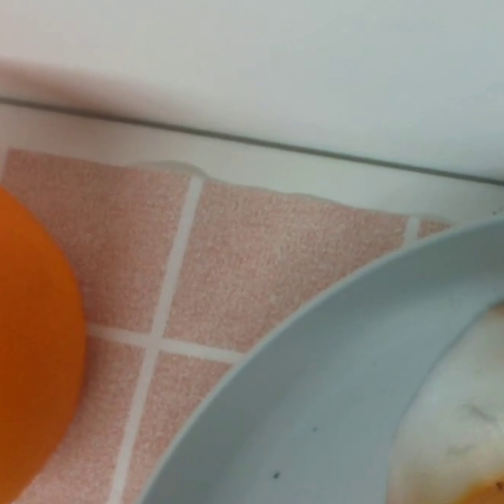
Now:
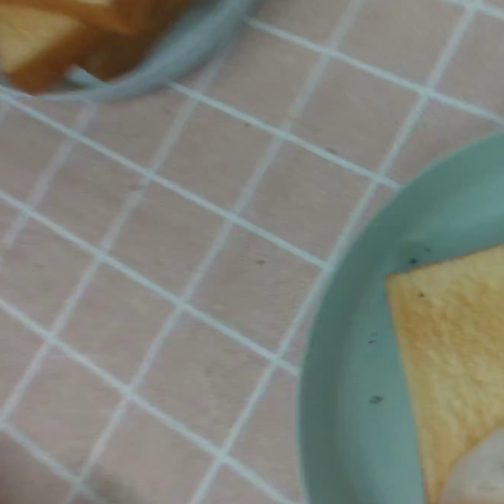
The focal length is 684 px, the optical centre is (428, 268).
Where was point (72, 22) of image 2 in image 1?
out of view
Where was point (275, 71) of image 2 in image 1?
out of view
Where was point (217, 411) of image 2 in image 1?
out of view
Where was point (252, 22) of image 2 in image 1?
out of view
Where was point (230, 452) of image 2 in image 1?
out of view
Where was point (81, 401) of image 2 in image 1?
out of view
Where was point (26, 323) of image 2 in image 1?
out of view
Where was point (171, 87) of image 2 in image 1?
out of view
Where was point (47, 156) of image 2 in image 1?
out of view
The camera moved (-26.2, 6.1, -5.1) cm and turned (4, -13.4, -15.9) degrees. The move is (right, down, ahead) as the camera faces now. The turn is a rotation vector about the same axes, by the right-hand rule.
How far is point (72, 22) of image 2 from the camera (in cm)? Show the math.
Match in image 1: out of view, so can't triangulate
Depth ≈ 26.9 cm
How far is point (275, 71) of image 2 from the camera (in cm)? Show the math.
Match in image 1: out of view, so can't triangulate
Depth ≈ 29.4 cm
